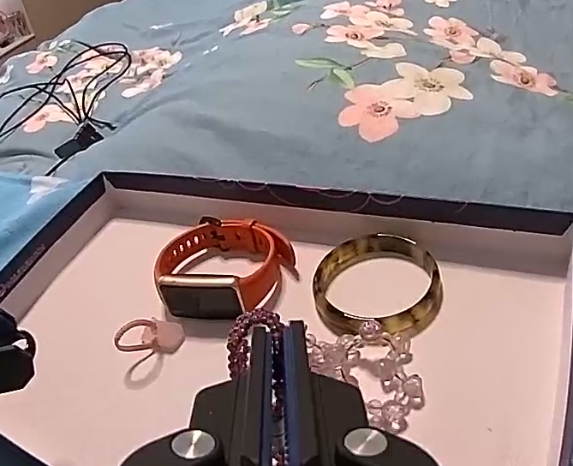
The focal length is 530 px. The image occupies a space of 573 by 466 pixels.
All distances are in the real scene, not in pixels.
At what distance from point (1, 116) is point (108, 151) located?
1.411 feet

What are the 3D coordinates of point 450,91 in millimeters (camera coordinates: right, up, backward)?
(171, 145, -512)

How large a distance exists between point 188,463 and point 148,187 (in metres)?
0.279

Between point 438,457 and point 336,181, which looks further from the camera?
point 336,181

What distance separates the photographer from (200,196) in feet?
1.042

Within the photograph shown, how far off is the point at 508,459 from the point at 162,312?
185 mm

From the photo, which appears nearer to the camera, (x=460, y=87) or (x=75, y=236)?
(x=75, y=236)

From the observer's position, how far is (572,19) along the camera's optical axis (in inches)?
28.10

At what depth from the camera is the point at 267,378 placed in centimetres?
9.9

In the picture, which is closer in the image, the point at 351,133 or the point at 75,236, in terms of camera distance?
the point at 75,236

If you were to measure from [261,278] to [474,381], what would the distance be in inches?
4.38

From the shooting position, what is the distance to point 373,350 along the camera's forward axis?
228 millimetres

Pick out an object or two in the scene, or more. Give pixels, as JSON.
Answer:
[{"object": "olive bangle", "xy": [377, 284]}, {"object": "orange smartwatch", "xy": [223, 267]}, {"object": "small pink ring", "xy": [144, 333]}, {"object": "purple beaded bracelet", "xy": [246, 336]}, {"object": "clear crystal bracelet", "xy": [385, 374]}]

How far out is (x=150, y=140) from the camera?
0.558m

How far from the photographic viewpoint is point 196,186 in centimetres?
31.6

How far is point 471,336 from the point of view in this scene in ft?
0.730

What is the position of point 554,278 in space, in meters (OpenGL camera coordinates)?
(0.132, -0.023, -0.234)

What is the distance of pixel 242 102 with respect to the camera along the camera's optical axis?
555 mm
